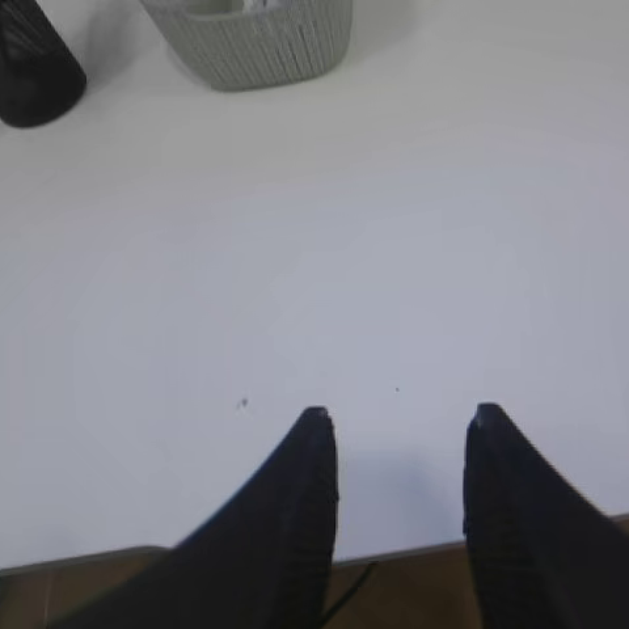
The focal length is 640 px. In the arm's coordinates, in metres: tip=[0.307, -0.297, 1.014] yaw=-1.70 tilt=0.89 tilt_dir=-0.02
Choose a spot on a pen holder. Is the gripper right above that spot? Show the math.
Pen holder: at (270, 45)
Going straight down, the gripper lands at: (449, 537)
Offset right in the image ~ -0.112 m
Offset up in the image ~ 0.339 m
Image right, in the arm's axes = (cos(yaw), sin(yaw)) = (cos(-1.70), sin(-1.70)) = (-0.129, -0.992)
Image up, in the arm's axes = (-sin(yaw), cos(yaw)) = (0.992, -0.129)
Move = offset right * image right + offset up * image up = -0.112 * (-0.129, -0.992) + 0.339 * (0.992, -0.129) = (0.351, 0.067) m
Goal = tip + move = (0.307, -0.297) + (0.351, 0.067) = (0.658, -0.230) m
Length of the move = sqrt(0.351**2 + 0.067**2) = 0.357 m
Lined up (within 0.02 m)? 0.357 >= 0.02, so no
